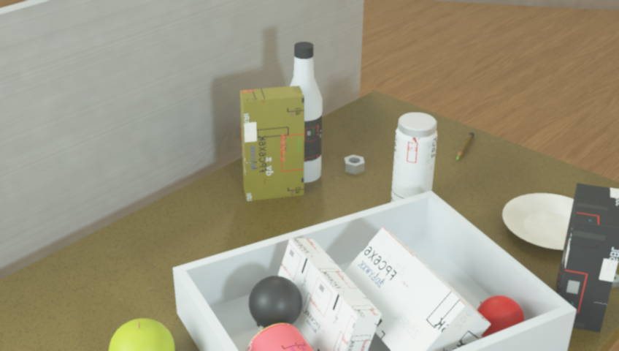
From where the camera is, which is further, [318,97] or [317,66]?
[317,66]

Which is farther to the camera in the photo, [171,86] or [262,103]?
[171,86]

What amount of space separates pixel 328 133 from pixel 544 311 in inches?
24.00

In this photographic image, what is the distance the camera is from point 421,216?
1221mm

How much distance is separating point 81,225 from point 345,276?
1.597 feet

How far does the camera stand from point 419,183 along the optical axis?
4.149 ft

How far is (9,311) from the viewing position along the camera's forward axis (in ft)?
3.608

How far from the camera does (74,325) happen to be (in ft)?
3.532

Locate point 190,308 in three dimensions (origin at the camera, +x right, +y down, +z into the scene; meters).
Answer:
(-0.148, 0.165, 1.032)

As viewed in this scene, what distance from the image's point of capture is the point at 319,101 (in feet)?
4.336

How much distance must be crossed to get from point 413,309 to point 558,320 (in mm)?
174

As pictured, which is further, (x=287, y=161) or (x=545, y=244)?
(x=287, y=161)

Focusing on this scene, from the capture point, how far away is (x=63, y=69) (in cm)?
116.7

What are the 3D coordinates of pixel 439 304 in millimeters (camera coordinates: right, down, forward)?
(150, 149, 961)

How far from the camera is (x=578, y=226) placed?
3.298 feet

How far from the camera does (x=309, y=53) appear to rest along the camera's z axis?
1280 mm

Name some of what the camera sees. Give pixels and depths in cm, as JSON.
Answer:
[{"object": "box", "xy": [273, 142], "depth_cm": 128.5}, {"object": "nut", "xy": [354, 164], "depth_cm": 139.9}]

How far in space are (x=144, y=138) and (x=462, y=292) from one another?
0.555 metres
